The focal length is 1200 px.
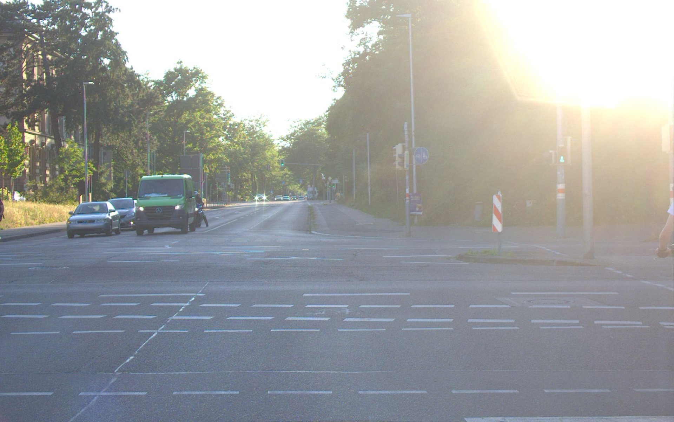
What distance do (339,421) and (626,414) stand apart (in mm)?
1988

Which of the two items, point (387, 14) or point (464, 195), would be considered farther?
point (387, 14)

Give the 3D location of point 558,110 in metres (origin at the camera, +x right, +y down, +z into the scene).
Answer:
(7.93, -3.40, 42.68)

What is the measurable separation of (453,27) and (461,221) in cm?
759

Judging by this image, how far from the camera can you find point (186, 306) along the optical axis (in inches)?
626

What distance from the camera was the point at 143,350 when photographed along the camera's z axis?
11.7 metres

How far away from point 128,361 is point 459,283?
9.59m

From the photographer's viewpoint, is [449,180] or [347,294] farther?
[449,180]

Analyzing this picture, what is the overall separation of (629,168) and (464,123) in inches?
322

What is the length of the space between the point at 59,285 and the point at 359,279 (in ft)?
16.5

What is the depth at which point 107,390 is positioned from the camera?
30.4 ft

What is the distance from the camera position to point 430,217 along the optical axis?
1971 inches

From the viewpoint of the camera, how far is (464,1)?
51.5 metres

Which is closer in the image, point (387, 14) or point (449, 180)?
point (449, 180)

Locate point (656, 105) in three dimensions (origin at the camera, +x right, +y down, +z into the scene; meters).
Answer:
(11.07, -3.46, 41.41)

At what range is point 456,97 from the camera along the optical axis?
2033 inches

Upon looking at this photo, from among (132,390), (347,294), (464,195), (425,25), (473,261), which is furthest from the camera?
(425,25)

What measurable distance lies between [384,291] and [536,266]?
237 inches

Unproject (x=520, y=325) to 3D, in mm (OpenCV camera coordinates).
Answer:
(2081, 1327, 13506)

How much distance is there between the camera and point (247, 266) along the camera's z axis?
931 inches

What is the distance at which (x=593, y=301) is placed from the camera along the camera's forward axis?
1623cm

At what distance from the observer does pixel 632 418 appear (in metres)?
8.15

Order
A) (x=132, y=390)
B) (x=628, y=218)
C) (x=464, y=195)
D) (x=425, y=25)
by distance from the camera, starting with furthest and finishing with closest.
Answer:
1. (x=425, y=25)
2. (x=464, y=195)
3. (x=628, y=218)
4. (x=132, y=390)
